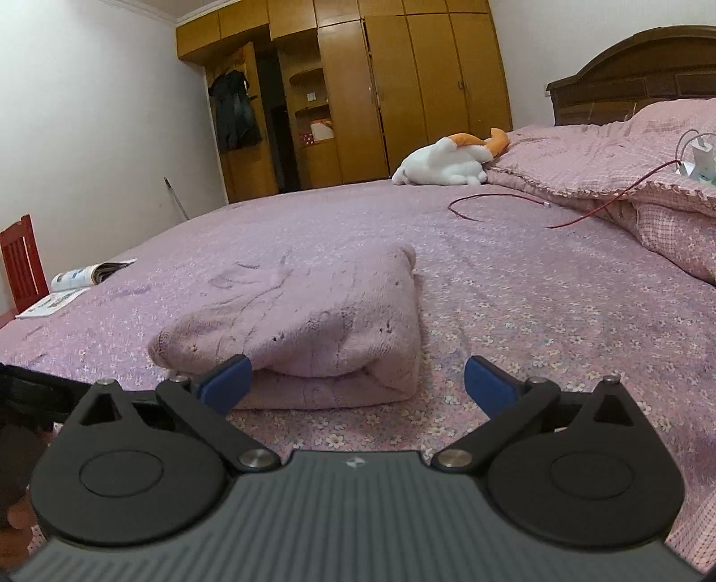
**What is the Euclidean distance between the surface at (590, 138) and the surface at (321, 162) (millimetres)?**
2644 mm

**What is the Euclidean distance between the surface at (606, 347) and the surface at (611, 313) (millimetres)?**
61 mm

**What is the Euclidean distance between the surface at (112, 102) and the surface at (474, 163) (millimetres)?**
2686 mm

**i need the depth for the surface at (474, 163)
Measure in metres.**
1.171 m

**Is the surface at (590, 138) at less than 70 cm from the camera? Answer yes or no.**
No

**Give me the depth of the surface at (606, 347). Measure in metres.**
0.214 m

